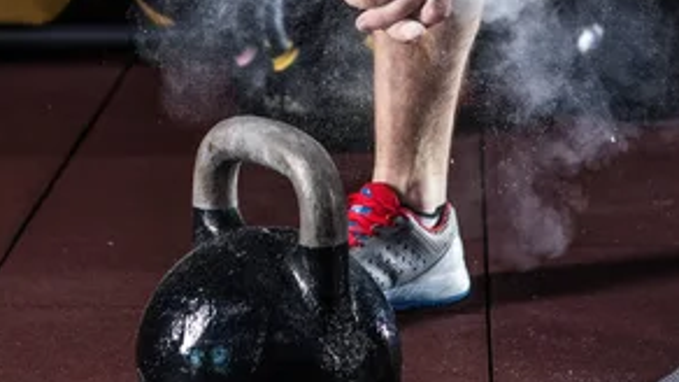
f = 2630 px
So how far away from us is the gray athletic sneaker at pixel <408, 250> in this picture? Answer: Roughly 281.9 cm.
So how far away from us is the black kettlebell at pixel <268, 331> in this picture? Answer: Roughly 226.7 cm.
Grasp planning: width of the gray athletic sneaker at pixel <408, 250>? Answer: Roughly 11.3 cm.
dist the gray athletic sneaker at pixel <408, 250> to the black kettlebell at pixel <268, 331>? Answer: They're about 56.5 cm apart.
